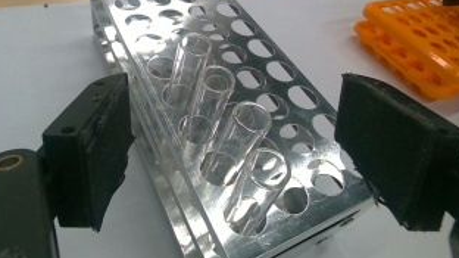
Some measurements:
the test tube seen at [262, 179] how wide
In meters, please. Approximately 0.018 m.
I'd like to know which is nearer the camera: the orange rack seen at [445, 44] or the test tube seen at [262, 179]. The test tube.
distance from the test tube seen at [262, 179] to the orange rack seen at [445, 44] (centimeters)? Approximately 29.3 cm.
